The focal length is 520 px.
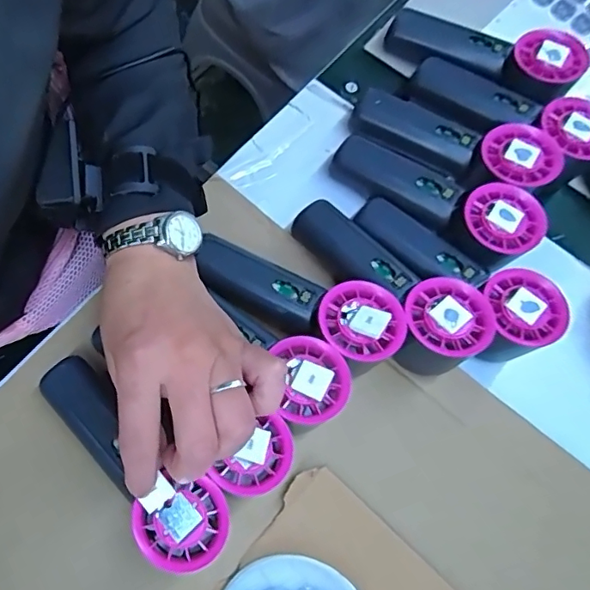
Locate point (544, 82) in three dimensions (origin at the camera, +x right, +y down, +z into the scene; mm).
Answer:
(189, -172, 499)

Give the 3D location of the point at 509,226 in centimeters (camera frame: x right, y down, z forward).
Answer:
(14.2, -4.8, 42.7)

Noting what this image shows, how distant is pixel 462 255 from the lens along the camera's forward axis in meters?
0.426

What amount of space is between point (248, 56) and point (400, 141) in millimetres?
513

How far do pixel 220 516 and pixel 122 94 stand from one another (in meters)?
0.272

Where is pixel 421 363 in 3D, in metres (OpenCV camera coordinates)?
(0.083, 0.052, 0.419)

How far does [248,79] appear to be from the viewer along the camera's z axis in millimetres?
901

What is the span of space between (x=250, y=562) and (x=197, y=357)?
0.540 feet

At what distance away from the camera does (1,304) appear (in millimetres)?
326

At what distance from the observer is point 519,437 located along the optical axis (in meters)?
0.428

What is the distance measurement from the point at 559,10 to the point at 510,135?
222 millimetres

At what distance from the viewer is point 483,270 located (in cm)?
42.3

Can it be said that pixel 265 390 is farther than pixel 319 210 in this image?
No

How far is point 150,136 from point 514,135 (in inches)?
11.41

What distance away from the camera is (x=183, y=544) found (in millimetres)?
291

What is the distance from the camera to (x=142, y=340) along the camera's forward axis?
256 mm

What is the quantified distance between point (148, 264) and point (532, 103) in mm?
357

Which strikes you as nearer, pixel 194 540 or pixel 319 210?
pixel 194 540

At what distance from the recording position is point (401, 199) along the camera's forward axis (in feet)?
1.443

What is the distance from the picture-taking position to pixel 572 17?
0.597 meters
